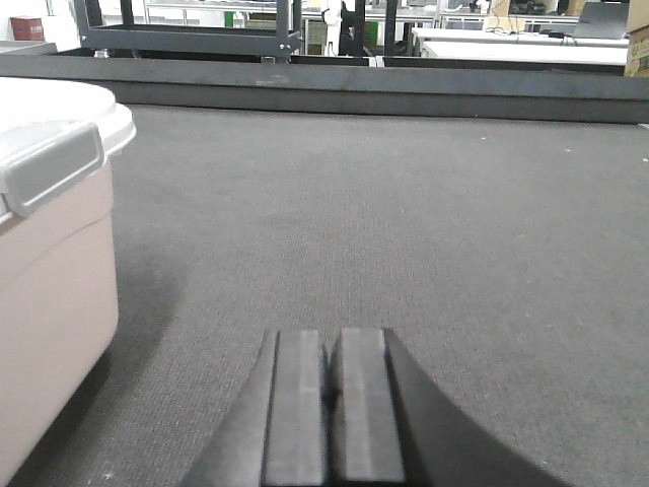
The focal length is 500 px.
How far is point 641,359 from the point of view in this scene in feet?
1.065

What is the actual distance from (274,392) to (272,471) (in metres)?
0.019

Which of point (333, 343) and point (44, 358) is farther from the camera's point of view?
point (333, 343)

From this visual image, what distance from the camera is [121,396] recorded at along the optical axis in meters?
0.289

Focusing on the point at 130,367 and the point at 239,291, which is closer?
the point at 130,367

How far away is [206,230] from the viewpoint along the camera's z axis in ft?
1.595

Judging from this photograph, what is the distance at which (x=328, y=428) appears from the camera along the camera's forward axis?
8.6 centimetres

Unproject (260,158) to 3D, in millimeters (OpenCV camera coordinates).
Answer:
(-87, -93, 690)

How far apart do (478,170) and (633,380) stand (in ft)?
1.256

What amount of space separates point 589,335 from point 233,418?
33.2cm

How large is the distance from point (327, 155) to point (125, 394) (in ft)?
1.561

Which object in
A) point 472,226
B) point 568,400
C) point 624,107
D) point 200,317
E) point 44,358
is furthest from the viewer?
point 624,107

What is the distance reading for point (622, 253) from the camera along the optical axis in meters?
0.454

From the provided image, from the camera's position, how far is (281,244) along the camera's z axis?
1.521 feet

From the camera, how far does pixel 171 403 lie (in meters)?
0.284

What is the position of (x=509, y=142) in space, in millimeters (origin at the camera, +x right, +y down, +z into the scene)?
(284, -128, 771)

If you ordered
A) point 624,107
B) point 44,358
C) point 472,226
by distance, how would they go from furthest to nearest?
point 624,107 > point 472,226 > point 44,358

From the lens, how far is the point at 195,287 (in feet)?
1.294

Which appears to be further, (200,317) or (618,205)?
(618,205)

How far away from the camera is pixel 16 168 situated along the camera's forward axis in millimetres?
177

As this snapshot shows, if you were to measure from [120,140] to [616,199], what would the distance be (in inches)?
20.85

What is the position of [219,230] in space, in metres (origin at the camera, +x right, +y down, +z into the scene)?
(-0.101, 0.005, 0.486)

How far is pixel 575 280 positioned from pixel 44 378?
37.9 centimetres
